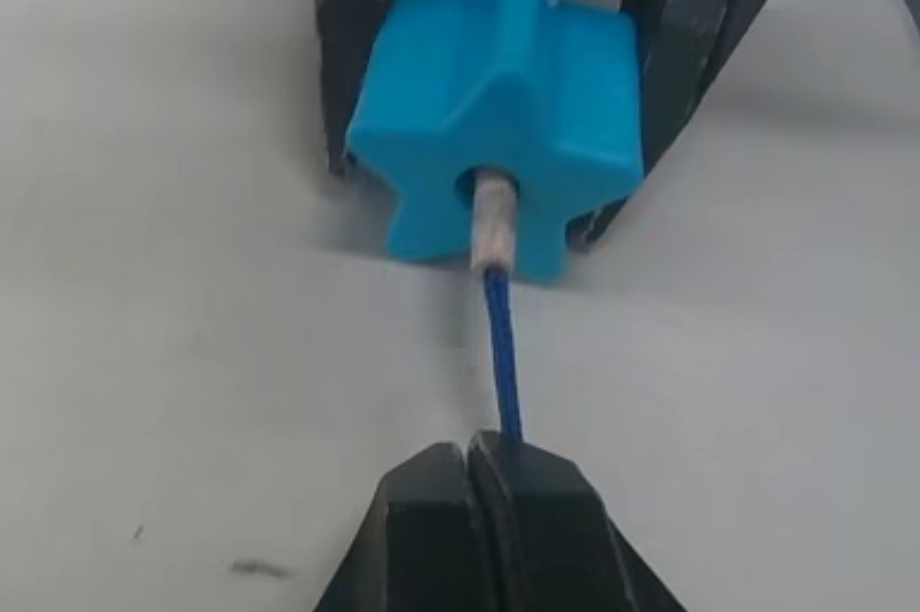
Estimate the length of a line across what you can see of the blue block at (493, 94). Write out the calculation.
Actual size ~ 3.1 cm
Opposite edges: (367, 75), (638, 117)
Apparent size = sqrt((638 - 367)**2 + (117 - 75)**2) = 274 px
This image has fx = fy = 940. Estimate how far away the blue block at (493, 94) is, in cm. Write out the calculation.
Distance = focal length * actual size / apparent size = 940 * 3.1 / 274 = 10.6 cm
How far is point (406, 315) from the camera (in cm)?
11.8
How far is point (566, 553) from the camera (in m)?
0.070
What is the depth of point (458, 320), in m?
0.118
